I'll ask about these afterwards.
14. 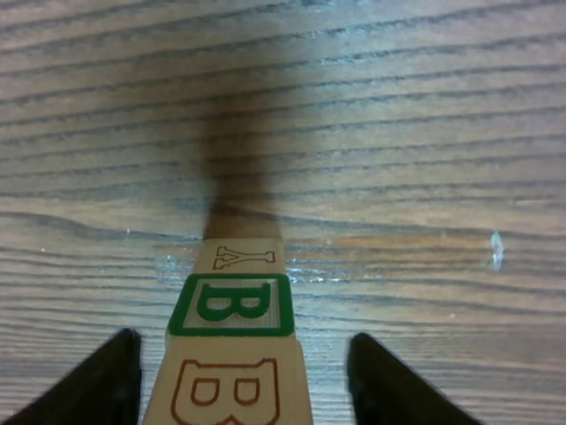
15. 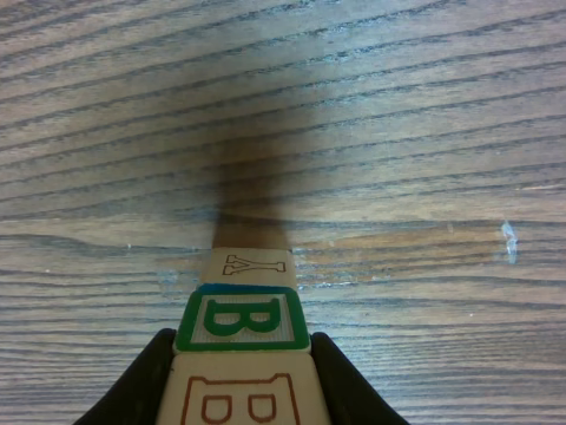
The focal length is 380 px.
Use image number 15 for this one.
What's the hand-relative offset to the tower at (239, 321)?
left: 0.3 cm; up: 0.9 cm; forward: 0.0 cm
